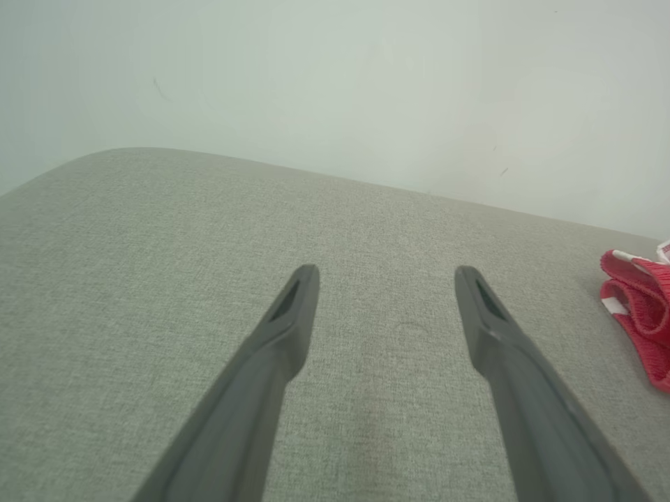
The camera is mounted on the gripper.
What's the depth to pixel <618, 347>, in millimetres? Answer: 224 mm
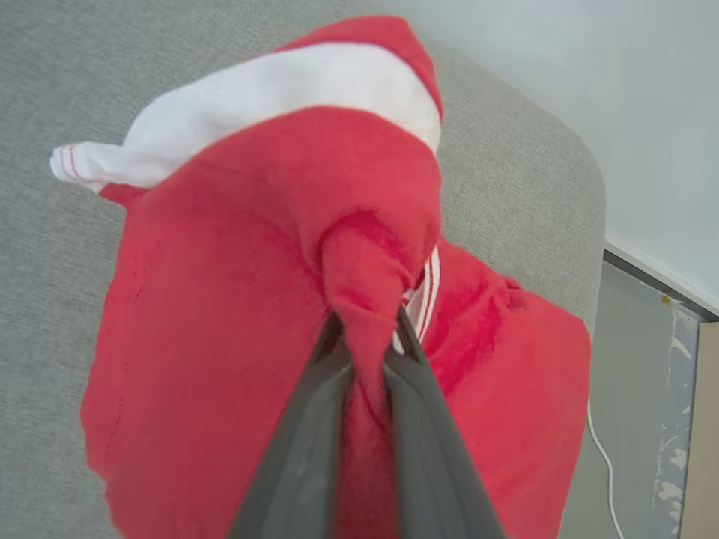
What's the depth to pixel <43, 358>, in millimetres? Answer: 182 mm
